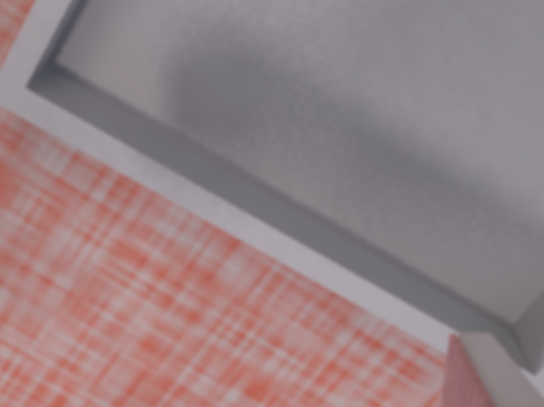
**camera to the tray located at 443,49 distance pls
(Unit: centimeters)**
Maybe 24 cm.

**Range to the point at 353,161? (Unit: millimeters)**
It's 249 mm away.

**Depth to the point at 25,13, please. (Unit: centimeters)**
Approximately 23 cm.

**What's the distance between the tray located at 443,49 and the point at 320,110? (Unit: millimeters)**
The distance is about 37 mm.

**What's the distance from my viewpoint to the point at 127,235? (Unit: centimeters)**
Looks like 26 cm.

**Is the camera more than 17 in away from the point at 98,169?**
No

